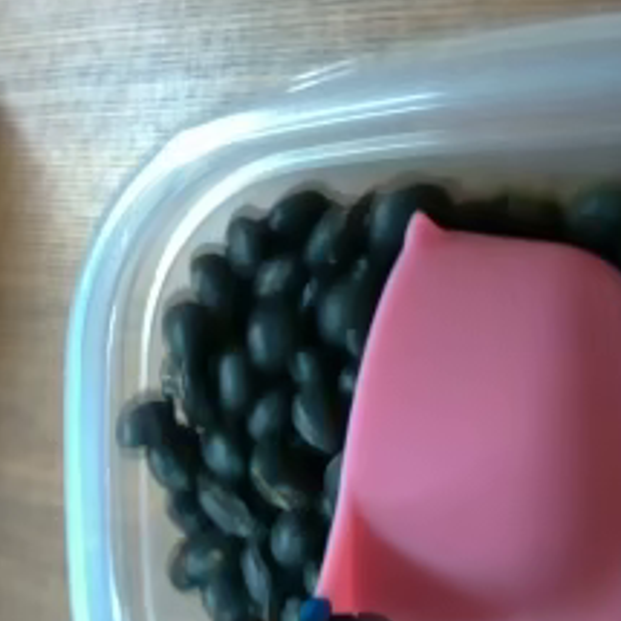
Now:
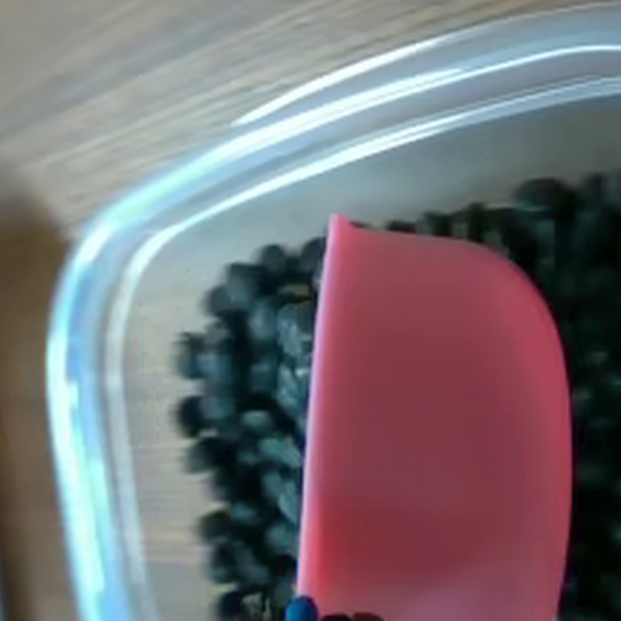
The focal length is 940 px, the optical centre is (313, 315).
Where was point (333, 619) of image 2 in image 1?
on the gripper
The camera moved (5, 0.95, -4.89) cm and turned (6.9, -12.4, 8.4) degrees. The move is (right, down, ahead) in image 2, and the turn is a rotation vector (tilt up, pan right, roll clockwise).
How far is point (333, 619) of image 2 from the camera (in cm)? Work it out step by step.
In image 1: it moves with the camera, so can't triangulate
Depth ≈ 8.9 cm
